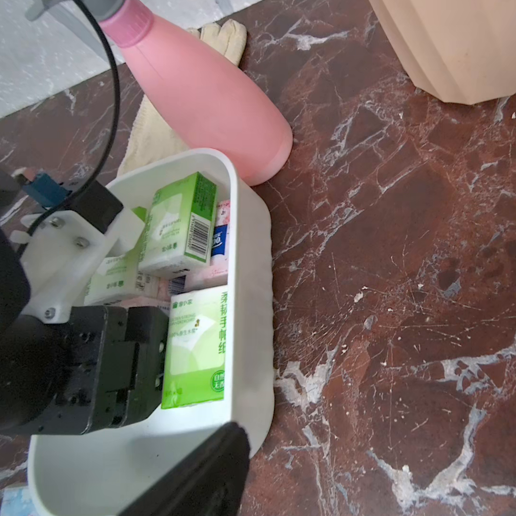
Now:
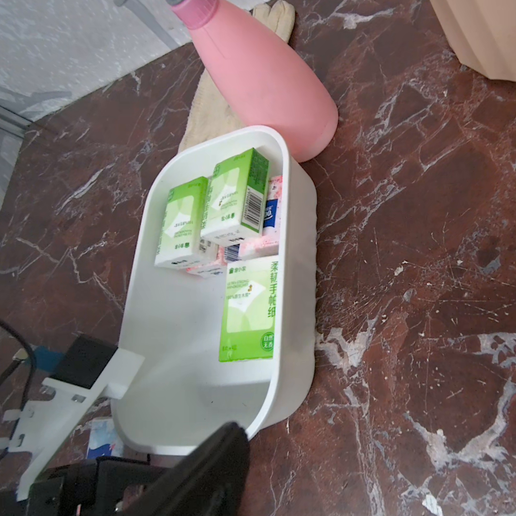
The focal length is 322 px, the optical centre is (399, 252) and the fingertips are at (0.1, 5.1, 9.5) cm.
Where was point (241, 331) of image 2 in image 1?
[188, 371]
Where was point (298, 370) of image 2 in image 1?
[255, 410]
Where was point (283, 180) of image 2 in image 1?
[231, 206]
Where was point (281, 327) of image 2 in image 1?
[233, 364]
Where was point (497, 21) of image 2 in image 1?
[447, 46]
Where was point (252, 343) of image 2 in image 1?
[200, 384]
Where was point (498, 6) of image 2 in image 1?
[446, 32]
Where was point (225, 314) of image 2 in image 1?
[169, 354]
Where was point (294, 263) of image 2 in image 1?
[246, 292]
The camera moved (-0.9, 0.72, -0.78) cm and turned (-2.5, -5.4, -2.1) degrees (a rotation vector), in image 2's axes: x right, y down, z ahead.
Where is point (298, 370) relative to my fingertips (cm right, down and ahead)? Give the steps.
In image 1: (255, 410)
Lens distortion: small
Without the rotation = (255, 410) rotated by (2.5, 5.4, 2.1) degrees = (287, 383)
Parallax in y = 383 - 370 = 13 px
Pixels from centre = 383 - 252 = 131 px
Depth = (focal length · move down - pixels from centre · move ahead) / parallax = (322 · 0.72 - 131 · (-0.78)) / 13 = (231.84 - (-102.18)) / 13 = 334.02 / 13 = 25.7 cm
Right of the camera ≈ -8.1 cm
Down from the camera ≈ 8.8 cm
From the fingertips = (right, down, depth) - fingertips = (-8.1, 8.8, 25.7) - (0.1, 5.1, 9.5) = (-8.2, 3.7, 16.2) cm
Between the fingers? no
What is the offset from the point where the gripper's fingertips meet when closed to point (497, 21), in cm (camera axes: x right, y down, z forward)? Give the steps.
In image 1: (447, 46)
Lens distortion: small
Without the rotation = (447, 46) rotated by (2.5, 5.4, 2.1) degrees = (489, 24)
Parallax in x = 489 - 497 = -8 px, too small to triangulate
Depth ≈ 22.5 cm
Right of the camera ≈ 6.9 cm
Down from the camera ≈ -15.1 cm
From the fingertips = (right, down, depth) - fingertips = (6.9, -15.1, 22.5) - (0.1, 5.1, 9.5) = (6.8, -20.2, 13.0) cm
Between the fingers? no
